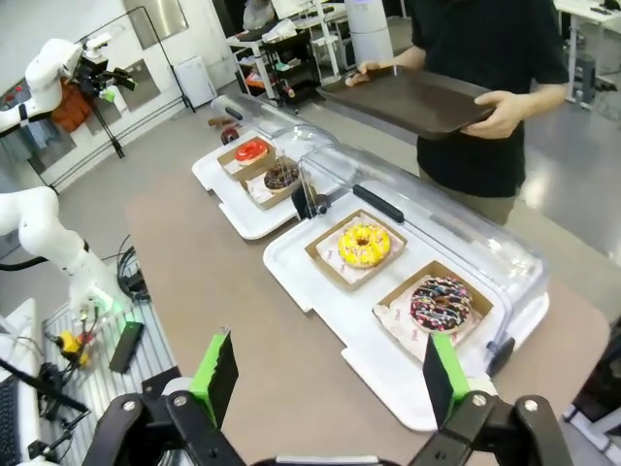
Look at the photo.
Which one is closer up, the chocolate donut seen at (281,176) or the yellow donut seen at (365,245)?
Depth-wise, of the chocolate donut seen at (281,176) and the yellow donut seen at (365,245), the nearer is the yellow donut.
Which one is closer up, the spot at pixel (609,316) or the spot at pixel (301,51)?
Depth-wise, of the spot at pixel (609,316) and the spot at pixel (301,51), the nearer is the spot at pixel (609,316).
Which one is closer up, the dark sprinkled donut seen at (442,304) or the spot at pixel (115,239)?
Depth-wise, of the dark sprinkled donut seen at (442,304) and the spot at pixel (115,239), the nearer is the dark sprinkled donut seen at (442,304).
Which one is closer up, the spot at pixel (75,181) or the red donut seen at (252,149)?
Depth-wise, of the spot at pixel (75,181) and the red donut seen at (252,149), the nearer is the red donut seen at (252,149).
